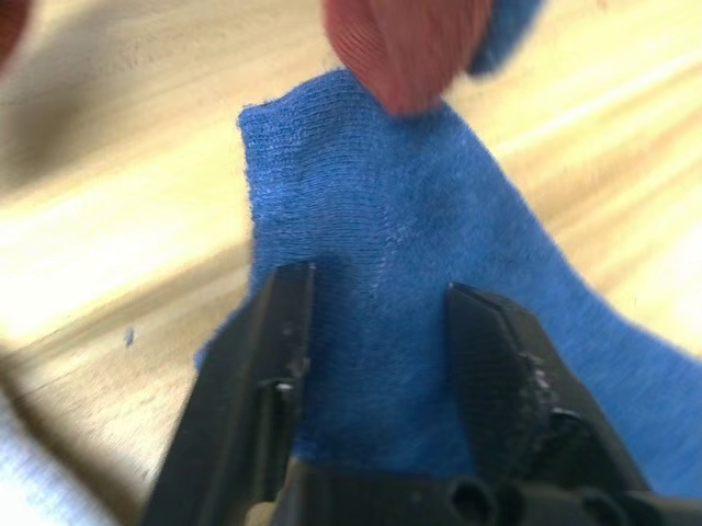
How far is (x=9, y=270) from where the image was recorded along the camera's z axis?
104 mm

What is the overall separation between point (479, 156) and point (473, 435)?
0.242 ft

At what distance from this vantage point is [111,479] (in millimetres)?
92

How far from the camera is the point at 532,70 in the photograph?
0.152 meters

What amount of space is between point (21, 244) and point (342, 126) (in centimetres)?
8.6

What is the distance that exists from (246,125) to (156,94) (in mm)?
39

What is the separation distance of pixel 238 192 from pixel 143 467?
7.1cm

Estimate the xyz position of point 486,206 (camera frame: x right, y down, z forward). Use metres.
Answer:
(0.036, -0.015, 0.114)

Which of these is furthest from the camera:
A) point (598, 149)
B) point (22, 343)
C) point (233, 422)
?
point (598, 149)

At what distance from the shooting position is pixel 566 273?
11.7 centimetres

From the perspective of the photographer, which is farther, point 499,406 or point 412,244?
point 412,244

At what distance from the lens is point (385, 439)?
9.3 cm

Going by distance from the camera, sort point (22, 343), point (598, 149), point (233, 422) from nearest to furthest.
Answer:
1. point (233, 422)
2. point (22, 343)
3. point (598, 149)

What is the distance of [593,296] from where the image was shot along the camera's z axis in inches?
4.51

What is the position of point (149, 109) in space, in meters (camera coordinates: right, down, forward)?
(-0.058, -0.045, 0.124)

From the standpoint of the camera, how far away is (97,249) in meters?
0.109

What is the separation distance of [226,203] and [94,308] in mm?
42

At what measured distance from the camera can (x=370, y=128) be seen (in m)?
0.109

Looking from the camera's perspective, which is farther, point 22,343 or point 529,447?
point 22,343

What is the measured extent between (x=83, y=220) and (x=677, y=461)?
0.155 meters

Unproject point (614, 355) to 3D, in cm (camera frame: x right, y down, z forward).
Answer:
(6.6, 2.3, 10.6)

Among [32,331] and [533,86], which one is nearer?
[32,331]

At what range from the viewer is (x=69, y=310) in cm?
10.3
